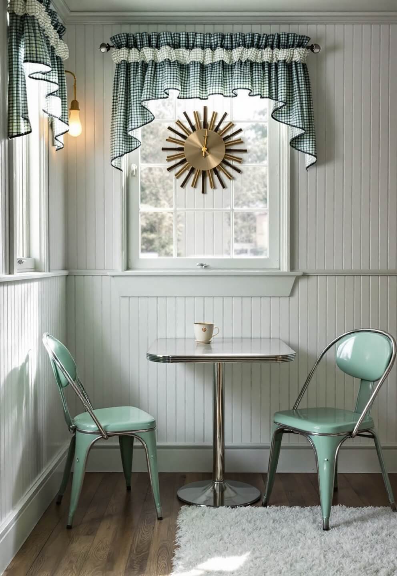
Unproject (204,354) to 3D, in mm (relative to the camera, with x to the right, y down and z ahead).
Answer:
(27, 306, 2674)

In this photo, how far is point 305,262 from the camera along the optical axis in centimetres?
336

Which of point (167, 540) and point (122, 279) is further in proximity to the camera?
point (122, 279)

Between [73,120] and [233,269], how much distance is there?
1.22 m

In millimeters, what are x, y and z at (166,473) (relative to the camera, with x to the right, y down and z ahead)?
(-187, 1076, 3369)

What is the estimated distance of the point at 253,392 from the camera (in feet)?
11.1

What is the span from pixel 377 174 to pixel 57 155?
182 cm

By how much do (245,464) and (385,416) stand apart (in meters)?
0.86

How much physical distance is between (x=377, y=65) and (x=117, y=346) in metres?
2.21

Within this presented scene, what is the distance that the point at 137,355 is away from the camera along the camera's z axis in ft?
11.1

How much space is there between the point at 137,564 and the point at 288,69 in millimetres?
2616

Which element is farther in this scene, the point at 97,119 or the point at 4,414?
the point at 97,119

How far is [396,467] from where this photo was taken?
133 inches

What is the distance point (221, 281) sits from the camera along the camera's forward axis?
3.35 m

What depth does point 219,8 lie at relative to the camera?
320cm

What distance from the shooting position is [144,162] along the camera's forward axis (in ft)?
11.2

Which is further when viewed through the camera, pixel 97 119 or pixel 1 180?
pixel 97 119

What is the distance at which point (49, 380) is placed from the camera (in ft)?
9.93

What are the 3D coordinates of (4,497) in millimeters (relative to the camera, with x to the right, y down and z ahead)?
(-767, 828, 2293)

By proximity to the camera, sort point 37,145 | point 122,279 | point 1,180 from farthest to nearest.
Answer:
point 122,279
point 37,145
point 1,180

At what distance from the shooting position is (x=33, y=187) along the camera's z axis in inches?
113

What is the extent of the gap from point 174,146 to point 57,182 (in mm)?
714

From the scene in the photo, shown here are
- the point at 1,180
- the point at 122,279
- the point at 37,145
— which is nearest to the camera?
the point at 1,180
